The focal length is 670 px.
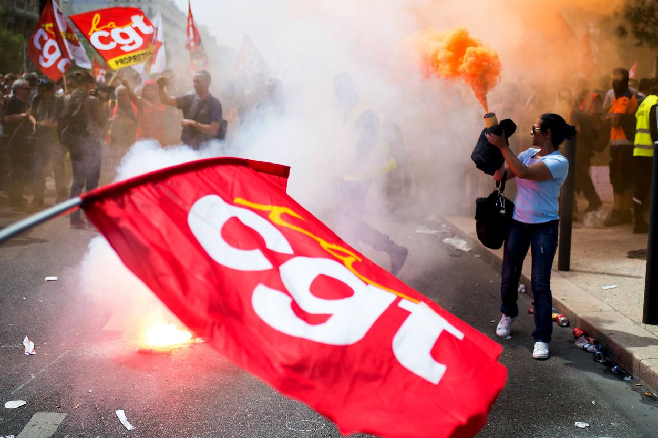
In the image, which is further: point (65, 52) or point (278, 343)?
point (65, 52)

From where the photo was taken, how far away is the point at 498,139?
14.2ft

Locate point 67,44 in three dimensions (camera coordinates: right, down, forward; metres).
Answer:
(-4.82, -3.21, 12.30)

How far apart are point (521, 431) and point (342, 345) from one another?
76.9 inches

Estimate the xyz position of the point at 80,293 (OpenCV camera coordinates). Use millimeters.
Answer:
(-2116, 636, 5702)

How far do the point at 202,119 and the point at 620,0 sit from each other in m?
6.84

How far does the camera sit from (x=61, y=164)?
10.5m

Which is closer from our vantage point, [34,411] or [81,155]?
[34,411]

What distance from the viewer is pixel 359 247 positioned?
24.8 feet

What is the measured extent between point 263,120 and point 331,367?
709cm

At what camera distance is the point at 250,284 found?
1.90 m

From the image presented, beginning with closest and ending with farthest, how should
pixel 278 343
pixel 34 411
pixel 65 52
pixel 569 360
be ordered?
pixel 278 343 < pixel 34 411 < pixel 569 360 < pixel 65 52

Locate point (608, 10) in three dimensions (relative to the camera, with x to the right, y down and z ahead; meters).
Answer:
(4.50, -3.36, 10.72)

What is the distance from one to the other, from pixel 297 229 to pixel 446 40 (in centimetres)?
424

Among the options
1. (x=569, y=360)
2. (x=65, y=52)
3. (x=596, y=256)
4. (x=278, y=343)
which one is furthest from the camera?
(x=65, y=52)

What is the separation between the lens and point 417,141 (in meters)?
10.1

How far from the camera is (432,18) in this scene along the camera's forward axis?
9.09 m

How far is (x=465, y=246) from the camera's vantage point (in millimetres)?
8054

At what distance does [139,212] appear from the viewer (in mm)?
1866

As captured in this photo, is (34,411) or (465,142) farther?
(465,142)

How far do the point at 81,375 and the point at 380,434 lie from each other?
2.82 m

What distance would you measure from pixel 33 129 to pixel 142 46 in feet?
7.31

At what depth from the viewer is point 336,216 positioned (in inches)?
261
